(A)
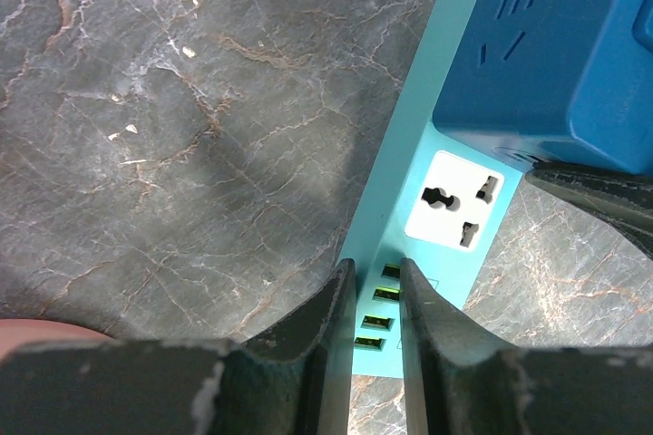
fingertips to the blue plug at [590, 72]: 9.7 cm
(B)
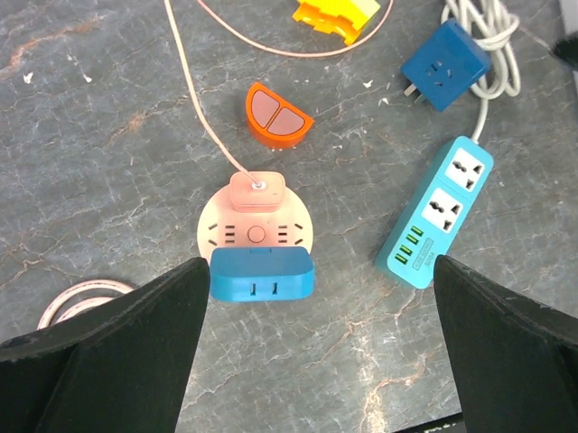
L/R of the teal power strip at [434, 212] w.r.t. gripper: right
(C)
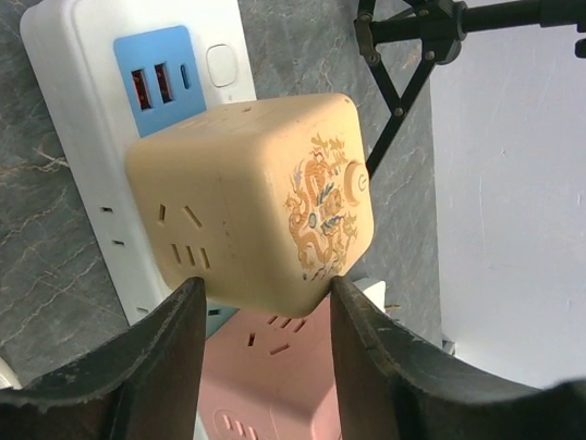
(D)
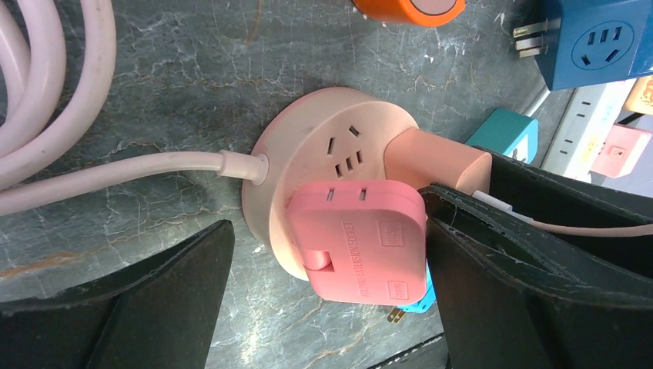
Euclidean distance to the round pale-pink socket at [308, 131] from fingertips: 4.4 cm
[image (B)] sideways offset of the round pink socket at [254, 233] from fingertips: left 5.8 cm
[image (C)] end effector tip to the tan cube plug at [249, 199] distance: 3.8 cm
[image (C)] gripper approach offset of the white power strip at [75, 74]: 4.1 cm
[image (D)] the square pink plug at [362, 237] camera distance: 12.8 cm
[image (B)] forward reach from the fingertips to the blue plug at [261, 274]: 3.9 cm
